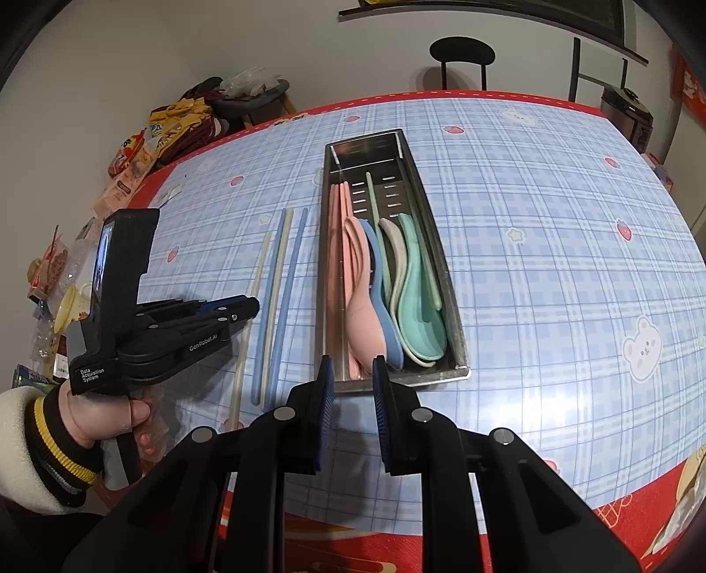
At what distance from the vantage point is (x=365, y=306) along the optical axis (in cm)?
18.9

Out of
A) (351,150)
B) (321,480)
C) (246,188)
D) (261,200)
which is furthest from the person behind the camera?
(246,188)

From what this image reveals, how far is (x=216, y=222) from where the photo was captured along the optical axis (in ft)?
1.156

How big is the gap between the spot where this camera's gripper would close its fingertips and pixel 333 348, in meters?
0.062

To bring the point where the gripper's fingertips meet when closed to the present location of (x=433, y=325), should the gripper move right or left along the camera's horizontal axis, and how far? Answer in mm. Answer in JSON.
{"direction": "right", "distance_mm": 59}

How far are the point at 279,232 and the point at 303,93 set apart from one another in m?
1.102

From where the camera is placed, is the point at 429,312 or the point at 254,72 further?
the point at 254,72

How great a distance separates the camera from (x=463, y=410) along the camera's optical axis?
0.553 feet

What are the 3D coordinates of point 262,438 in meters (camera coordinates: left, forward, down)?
(0.026, 0.068, 0.042)

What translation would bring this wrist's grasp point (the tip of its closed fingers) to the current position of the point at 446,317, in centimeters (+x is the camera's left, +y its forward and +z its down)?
(-6.2, 4.4, -2.1)

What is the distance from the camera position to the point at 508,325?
187mm

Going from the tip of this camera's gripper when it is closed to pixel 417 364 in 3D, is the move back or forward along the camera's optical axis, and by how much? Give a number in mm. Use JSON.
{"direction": "forward", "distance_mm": 43}

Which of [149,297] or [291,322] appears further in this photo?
[149,297]

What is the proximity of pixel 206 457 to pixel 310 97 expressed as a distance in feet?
4.441

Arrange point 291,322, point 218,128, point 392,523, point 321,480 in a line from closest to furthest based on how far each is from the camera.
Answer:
1. point 392,523
2. point 321,480
3. point 291,322
4. point 218,128

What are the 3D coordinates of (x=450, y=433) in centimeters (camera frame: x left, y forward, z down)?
(-2.9, 6.9, 4.1)

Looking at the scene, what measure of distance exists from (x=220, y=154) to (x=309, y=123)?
21.1cm

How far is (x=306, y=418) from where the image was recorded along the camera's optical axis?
0.080 m

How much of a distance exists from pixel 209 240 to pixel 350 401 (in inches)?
11.35

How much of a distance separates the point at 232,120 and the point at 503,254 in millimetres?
1101

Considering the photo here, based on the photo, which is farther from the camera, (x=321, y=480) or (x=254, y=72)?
(x=254, y=72)

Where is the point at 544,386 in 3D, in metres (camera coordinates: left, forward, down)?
(-0.144, 0.157, 0.070)

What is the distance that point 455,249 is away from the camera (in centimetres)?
23.2

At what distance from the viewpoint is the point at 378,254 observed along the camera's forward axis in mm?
231

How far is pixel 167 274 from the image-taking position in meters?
0.333

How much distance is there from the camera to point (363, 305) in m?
0.191

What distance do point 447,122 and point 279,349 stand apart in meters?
0.390
